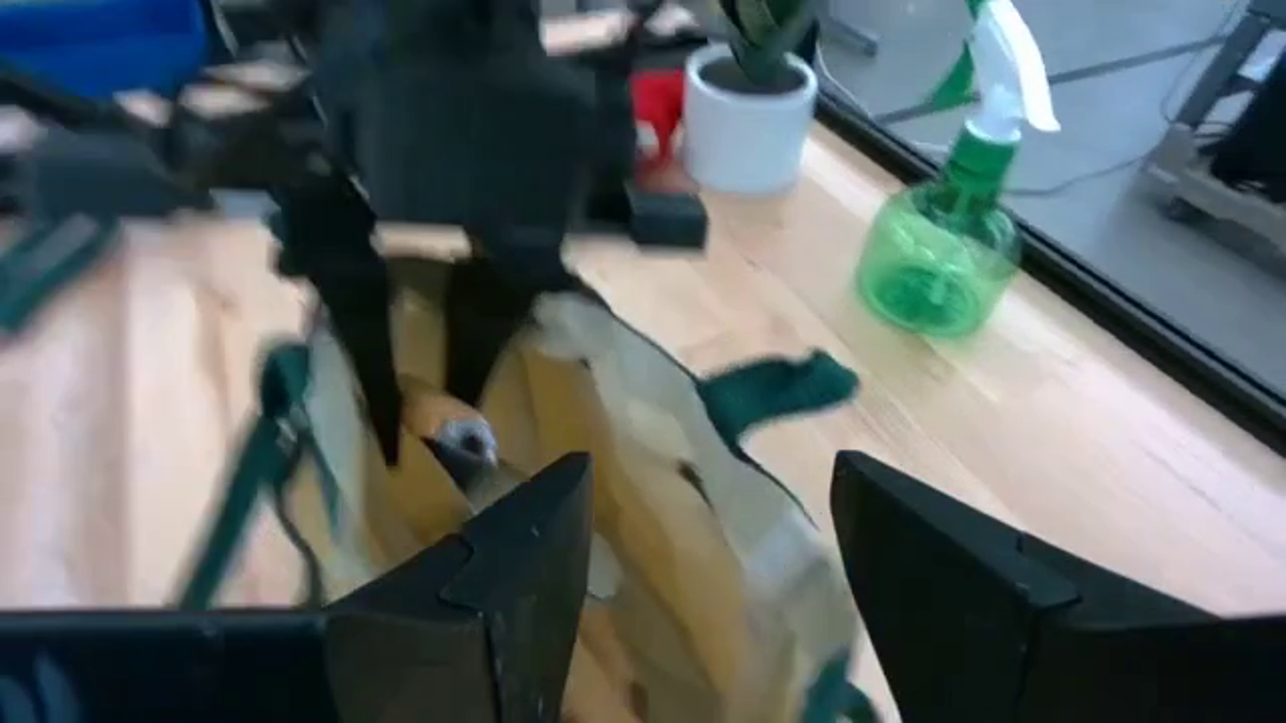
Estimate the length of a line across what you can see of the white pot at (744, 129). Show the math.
Real size: about 9.2 cm
Opposite edges: (684, 115), (811, 124)
Apparent size = sqrt((811 - 684)^2 + (124 - 115)^2) = 127 px
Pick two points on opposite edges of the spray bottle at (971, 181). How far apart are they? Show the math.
Real size: about 16.1 cm
Opposite edges: (910, 328), (1032, 39)
Apparent size = sqrt((1032 - 910)^2 + (328 - 39)^2) = 314 px
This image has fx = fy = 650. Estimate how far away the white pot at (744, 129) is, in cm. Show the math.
Distance from the camera = focal length * real size / apparent size = 650 * 9.2 / 127 = 47.1 cm
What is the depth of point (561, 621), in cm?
8.4
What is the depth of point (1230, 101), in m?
2.024
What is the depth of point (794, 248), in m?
0.454
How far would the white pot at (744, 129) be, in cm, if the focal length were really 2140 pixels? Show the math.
Distance from the camera = focal length * real size / apparent size = 2140 * 9.2 / 127 = 155.0 cm
